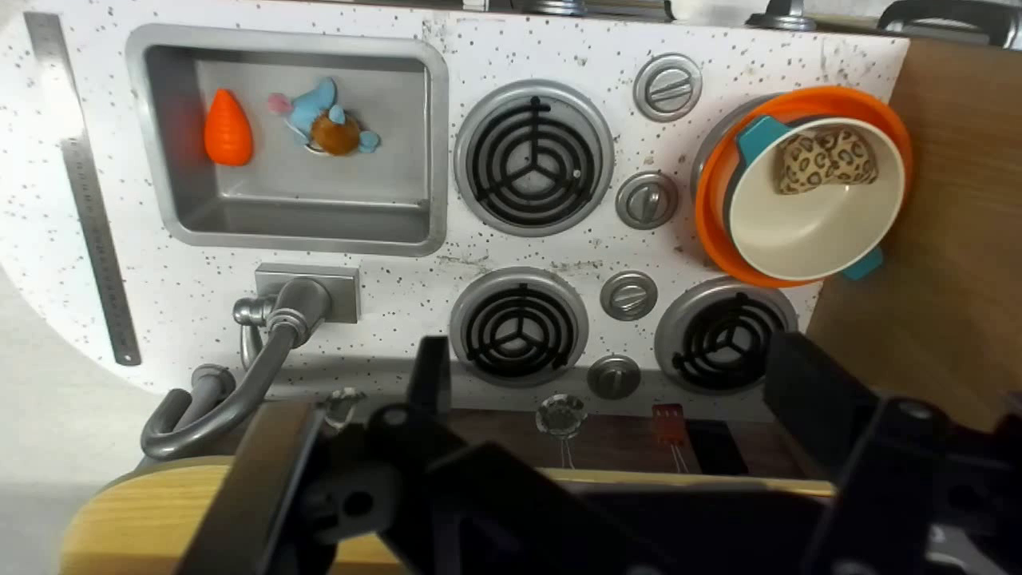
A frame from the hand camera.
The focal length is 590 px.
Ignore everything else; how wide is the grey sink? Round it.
The grey sink measures 26 centimeters across.
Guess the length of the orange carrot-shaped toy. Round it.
Taking its longest dimension, the orange carrot-shaped toy measures about 7 centimeters.
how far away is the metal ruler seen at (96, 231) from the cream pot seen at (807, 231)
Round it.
The vector from the cream pot to the metal ruler has a length of 63 centimeters.
